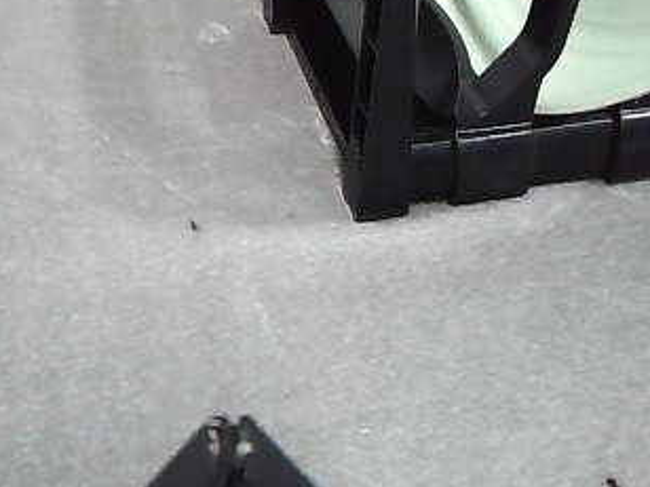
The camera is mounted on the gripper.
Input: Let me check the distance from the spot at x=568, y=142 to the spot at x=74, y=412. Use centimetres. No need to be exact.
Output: 16
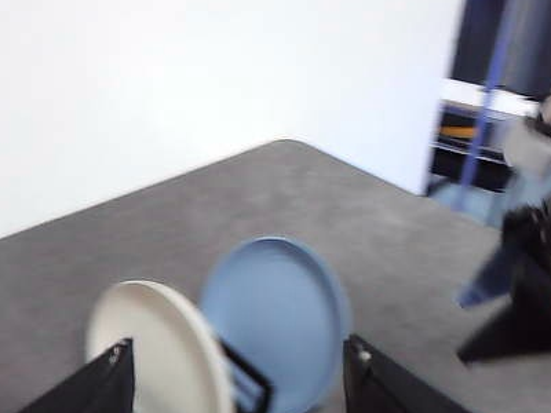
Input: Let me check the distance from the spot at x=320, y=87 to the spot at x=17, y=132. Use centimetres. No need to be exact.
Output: 65
